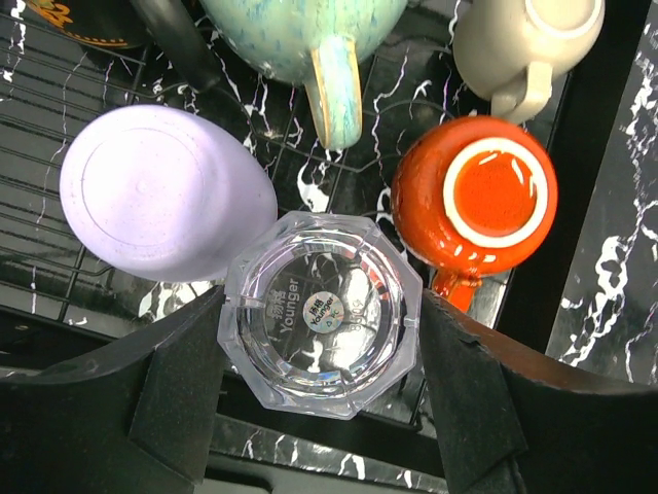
pixel [567, 225] camera depth (cm): 21.5
depth order pixel [531, 189] vs pixel [345, 209] - farther: pixel [345, 209]
distance from camera to pixel [83, 40] (cm): 21.3
distant one of pixel [50, 142], pixel [300, 236]: pixel [50, 142]
pixel [35, 143] observed depth (cm): 24.3
real distance pixel [35, 143] to pixel [300, 236] (cm): 21.2
3D distance between pixel [50, 142] and pixel [567, 225] (cm): 30.6
